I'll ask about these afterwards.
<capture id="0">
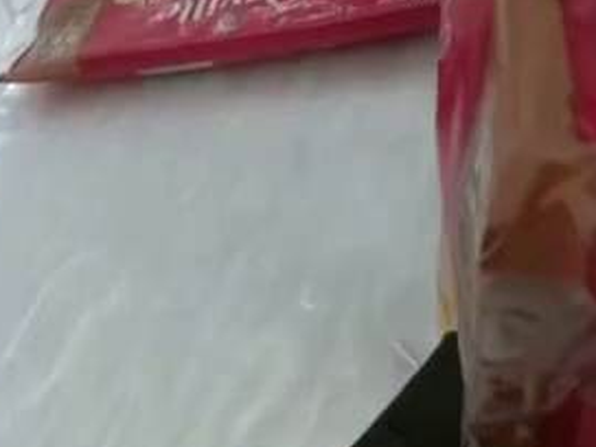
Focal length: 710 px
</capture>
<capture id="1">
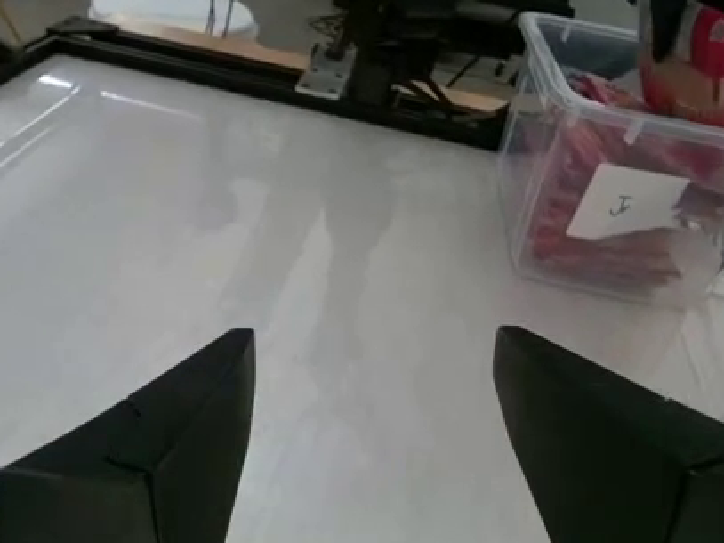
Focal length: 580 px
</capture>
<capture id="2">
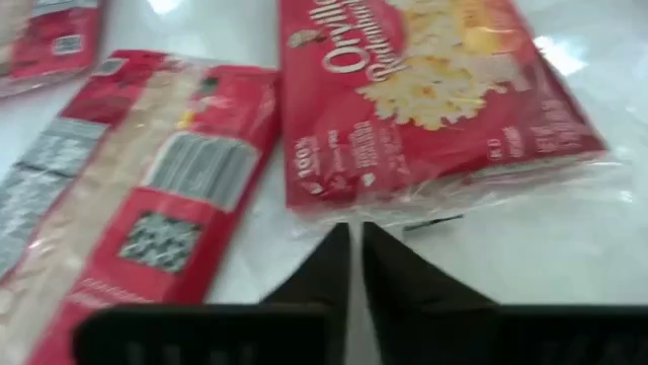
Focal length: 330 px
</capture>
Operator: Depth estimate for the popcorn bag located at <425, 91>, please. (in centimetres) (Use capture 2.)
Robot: 11.9 centimeters
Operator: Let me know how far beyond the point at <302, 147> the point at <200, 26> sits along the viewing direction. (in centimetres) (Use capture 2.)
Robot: 6.7 centimeters
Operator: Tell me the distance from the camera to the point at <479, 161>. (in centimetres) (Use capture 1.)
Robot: 61.8 centimeters
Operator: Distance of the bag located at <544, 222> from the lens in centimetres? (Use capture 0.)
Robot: 5.1 centimeters
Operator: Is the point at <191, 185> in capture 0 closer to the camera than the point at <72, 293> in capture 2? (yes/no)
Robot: No
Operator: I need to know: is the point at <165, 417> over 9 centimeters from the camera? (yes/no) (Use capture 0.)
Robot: Yes
